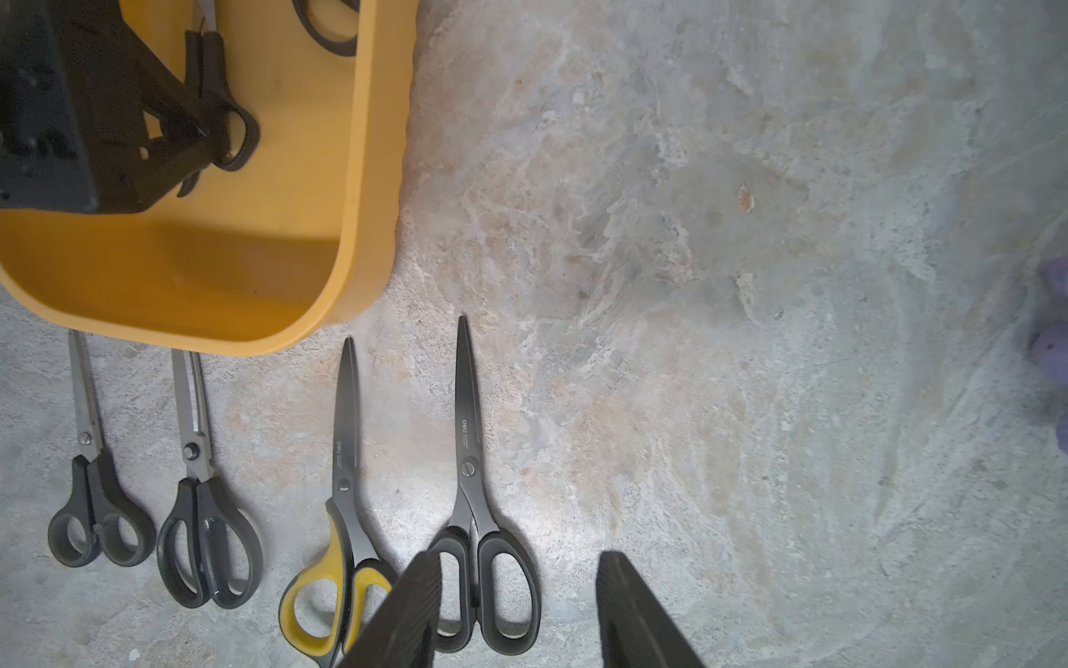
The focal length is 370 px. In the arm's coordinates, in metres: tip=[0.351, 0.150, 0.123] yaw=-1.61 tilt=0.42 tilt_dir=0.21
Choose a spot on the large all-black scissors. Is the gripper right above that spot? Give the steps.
Large all-black scissors: pixel (473, 539)
Going straight down, the gripper lands at: (542, 441)
Offset right in the image ≈ -0.037 m
Offset up in the image ≈ -0.053 m
Image right, in the arm's axes = (cos(yaw), sin(yaw)) = (cos(-1.61), sin(-1.61)) = (-0.039, -0.999)
Image up, in the arm's axes = (-sin(yaw), cos(yaw)) = (0.999, -0.039)
Move = offset right * image right + offset up * image up = -0.037 * (-0.039, -0.999) + (-0.053) * (0.999, -0.039) = (-0.052, 0.039) m
Goal = tip + move = (0.351, 0.150) + (-0.052, 0.039) = (0.299, 0.189) m
Length of the move = sqrt((-0.052)^2 + 0.039^2) = 0.065 m
Lined up (within 0.02 m)? 0.065 >= 0.02, so no
